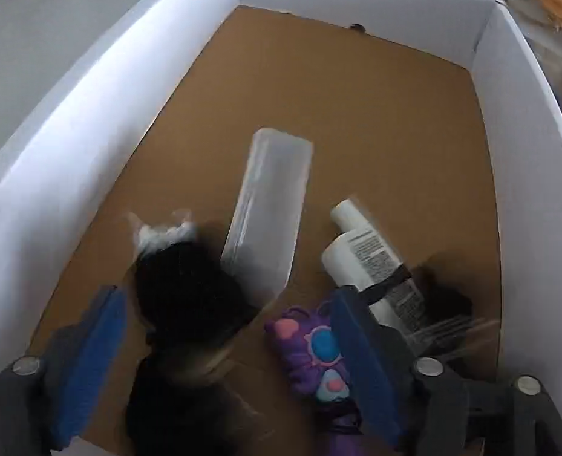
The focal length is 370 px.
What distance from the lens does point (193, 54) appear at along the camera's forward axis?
1.062 feet

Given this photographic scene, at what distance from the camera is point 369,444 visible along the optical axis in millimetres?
182

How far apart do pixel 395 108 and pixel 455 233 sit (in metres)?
0.136

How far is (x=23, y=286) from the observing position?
174 millimetres

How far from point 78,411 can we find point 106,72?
20.0 centimetres

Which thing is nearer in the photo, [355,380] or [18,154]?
[355,380]

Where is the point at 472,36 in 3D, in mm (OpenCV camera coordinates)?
(227, -208, 343)

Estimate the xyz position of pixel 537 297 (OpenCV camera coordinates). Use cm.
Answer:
(17.3, 4.9, 20.3)

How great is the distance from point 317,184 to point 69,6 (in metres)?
1.844

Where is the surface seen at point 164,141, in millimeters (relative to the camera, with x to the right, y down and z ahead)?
(-92, -68, 280)

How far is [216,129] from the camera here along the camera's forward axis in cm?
29.2

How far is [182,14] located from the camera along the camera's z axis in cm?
26.8

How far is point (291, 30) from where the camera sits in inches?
14.91

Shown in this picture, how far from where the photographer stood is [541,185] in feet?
0.742

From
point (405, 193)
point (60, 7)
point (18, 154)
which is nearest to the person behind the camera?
point (18, 154)

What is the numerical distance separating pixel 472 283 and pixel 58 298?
0.291m

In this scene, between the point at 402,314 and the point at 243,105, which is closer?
the point at 402,314

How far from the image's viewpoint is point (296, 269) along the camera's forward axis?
0.240m

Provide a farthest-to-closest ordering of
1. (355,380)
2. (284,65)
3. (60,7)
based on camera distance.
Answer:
(60,7) → (284,65) → (355,380)

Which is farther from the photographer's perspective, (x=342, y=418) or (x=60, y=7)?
(x=60, y=7)

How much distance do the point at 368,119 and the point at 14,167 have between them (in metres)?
0.284

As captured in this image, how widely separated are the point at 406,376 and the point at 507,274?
22.5cm

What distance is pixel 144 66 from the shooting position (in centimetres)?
24.2
